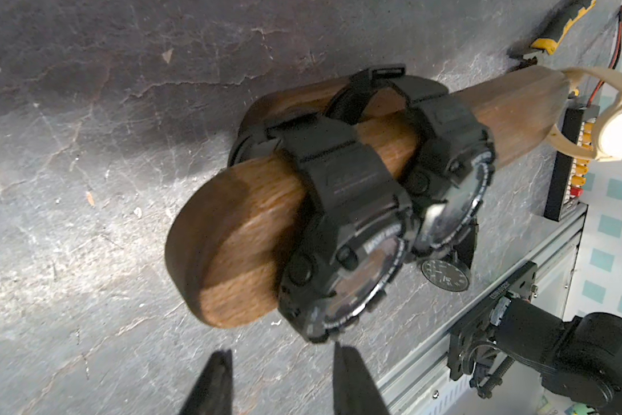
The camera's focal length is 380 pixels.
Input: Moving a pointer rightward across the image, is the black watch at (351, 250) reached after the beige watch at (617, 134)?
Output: No
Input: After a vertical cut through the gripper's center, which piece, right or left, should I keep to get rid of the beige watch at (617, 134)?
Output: Left
